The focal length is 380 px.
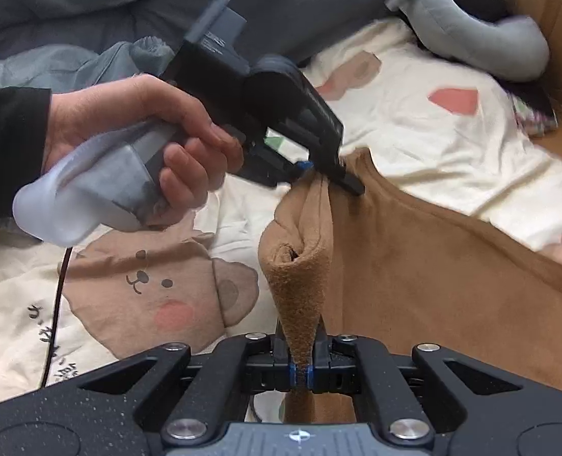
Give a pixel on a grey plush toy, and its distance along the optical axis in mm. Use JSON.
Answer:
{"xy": [469, 22], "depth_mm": 466}

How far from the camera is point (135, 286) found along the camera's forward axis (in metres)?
0.361

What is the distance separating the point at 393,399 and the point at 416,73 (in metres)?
0.551

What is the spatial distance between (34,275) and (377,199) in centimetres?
38.7

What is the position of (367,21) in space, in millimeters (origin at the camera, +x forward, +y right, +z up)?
(584, 146, 362)

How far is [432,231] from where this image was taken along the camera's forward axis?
1.152 feet

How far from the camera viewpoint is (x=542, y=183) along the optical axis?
39.9 centimetres

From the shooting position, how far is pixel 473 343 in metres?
0.267

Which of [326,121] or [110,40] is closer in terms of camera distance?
[326,121]

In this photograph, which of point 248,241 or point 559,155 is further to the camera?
point 559,155

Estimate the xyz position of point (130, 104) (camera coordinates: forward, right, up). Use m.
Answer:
(0.208, -0.091, 0.074)

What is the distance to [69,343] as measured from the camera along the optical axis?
317 millimetres

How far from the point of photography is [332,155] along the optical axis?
0.290 m

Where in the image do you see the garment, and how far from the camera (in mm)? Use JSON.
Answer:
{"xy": [459, 292], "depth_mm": 303}

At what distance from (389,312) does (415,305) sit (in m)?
0.024

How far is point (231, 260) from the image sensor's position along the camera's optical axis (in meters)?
0.379

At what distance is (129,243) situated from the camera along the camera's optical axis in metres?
0.400

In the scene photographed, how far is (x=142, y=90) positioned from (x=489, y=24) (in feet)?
1.800

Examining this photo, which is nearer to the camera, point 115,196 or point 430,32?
point 115,196
